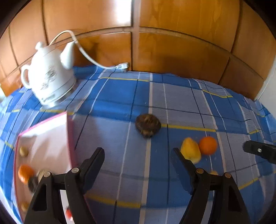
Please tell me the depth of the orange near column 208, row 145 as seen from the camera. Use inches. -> 6.1 inches
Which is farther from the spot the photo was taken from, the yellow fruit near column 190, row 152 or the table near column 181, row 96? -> the table
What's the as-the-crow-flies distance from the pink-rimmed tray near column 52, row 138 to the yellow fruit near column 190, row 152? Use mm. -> 277 millimetres
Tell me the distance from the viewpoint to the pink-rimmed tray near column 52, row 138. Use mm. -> 175 millimetres
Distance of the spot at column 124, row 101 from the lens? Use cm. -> 24.8 centimetres
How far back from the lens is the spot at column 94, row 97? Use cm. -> 25.3 centimetres
